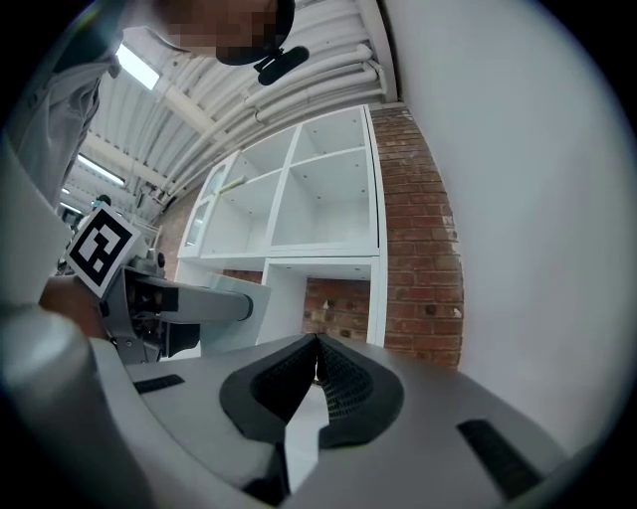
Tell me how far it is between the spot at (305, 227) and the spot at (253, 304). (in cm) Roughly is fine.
44 cm
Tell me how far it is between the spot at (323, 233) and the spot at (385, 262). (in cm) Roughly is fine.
37 cm
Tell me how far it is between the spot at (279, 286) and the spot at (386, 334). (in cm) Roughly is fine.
41 cm
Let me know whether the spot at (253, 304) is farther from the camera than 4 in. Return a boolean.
true
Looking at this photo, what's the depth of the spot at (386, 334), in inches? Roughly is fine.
19 in
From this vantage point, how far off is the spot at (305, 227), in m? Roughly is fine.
0.56 m
